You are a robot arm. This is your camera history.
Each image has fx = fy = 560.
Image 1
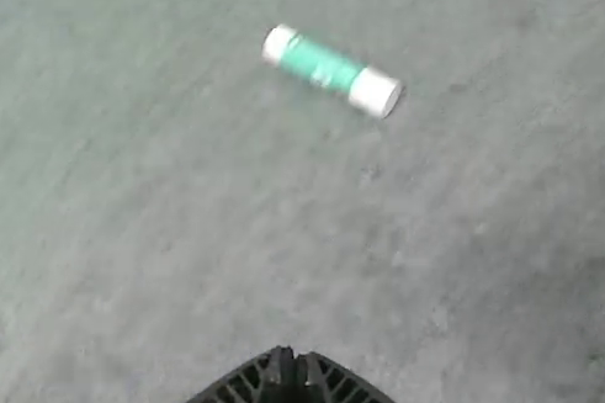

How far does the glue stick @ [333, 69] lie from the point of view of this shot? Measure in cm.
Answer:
Around 32.2 centimeters.
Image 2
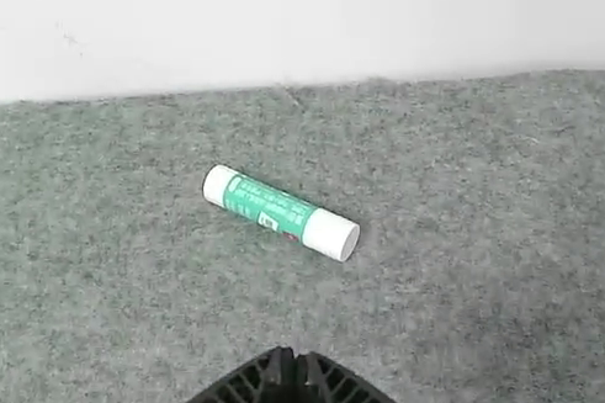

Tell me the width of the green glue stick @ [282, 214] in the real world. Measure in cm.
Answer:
The green glue stick @ [282, 214]: about 2.0 centimeters.
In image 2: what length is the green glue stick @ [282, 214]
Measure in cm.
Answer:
I'd put the green glue stick @ [282, 214] at 8.8 centimeters.
